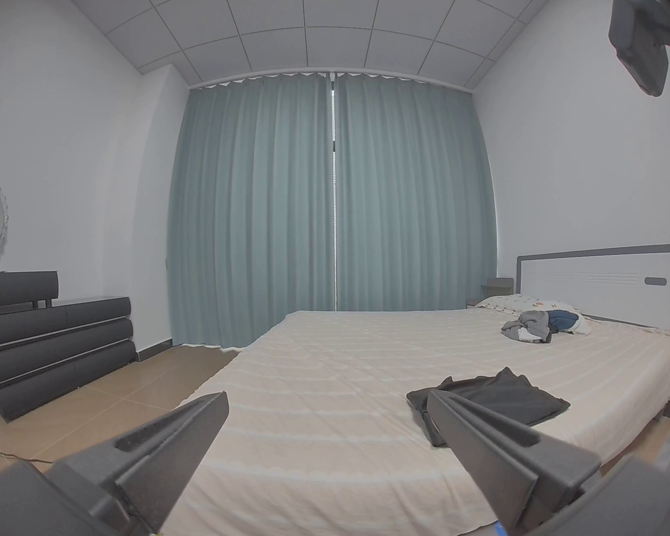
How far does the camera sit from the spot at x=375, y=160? 6.5 feet
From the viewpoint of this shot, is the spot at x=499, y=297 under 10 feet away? yes
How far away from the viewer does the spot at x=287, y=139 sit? 6.3 feet
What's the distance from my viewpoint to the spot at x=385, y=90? 6.6 feet
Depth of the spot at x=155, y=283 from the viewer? 5.4 feet
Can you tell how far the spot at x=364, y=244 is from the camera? 6.3 feet
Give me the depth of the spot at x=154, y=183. 5.2 feet
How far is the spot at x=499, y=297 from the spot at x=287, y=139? 7.7 feet
